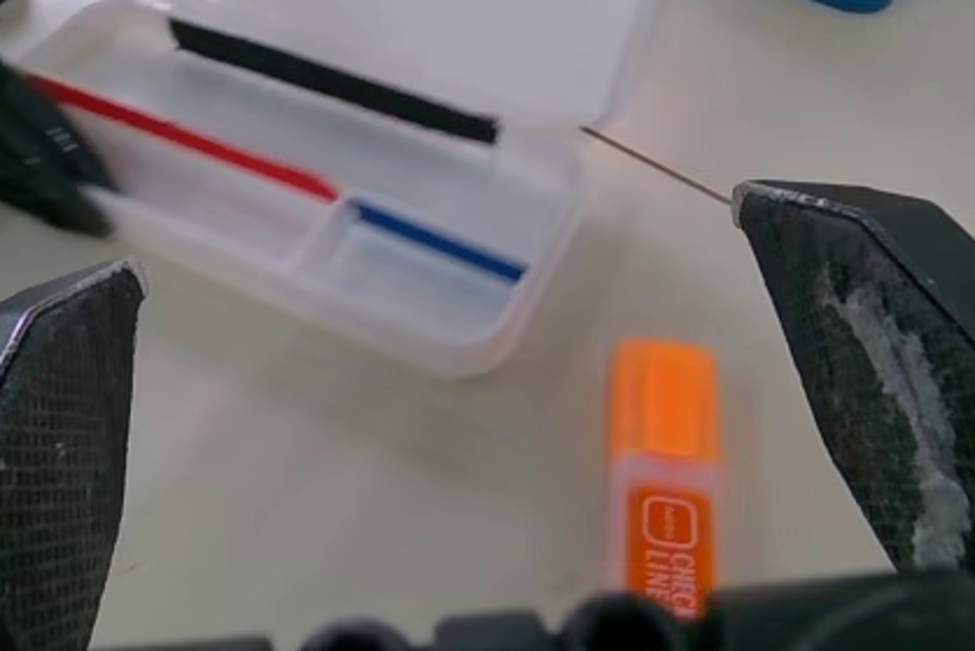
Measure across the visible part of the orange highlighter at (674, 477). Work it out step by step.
Physical size ≈ 2.8 cm
Edge pixels: (609, 477), (719, 477)
Size in the image = 719 - 609 = 110 px
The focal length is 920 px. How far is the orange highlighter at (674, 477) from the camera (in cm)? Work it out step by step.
Depth = focal length · physical size / size in the image = 920 · 2.8 / 110 = 23.4 cm
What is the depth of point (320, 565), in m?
0.223
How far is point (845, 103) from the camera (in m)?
0.354
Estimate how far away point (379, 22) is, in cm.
31.4
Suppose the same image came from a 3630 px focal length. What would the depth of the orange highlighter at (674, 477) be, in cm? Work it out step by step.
Depth = focal length · physical size / size in the image = 3630 · 2.8 / 110 = 92.4 cm
